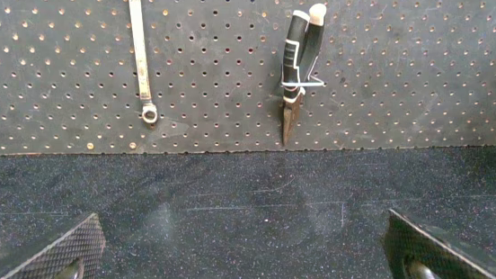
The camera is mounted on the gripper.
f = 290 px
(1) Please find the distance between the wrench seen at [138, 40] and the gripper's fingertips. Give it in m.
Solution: 0.265
